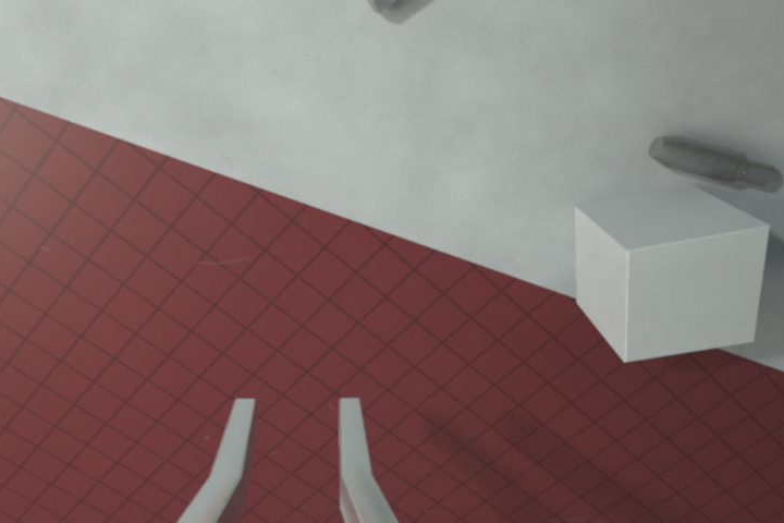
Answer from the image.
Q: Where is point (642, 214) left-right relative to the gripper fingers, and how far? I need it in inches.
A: Estimate: 4.9 in to the right.
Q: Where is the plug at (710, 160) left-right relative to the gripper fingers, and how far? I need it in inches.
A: Estimate: 5.8 in to the right.
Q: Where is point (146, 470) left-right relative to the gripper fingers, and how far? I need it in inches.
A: Estimate: 3.3 in to the left.
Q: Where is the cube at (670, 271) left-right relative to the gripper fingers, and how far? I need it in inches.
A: Estimate: 4.8 in to the right.
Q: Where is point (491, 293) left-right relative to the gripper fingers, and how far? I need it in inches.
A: Estimate: 3.1 in to the right.
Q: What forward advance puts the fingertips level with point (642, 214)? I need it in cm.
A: It's 5.6 cm.
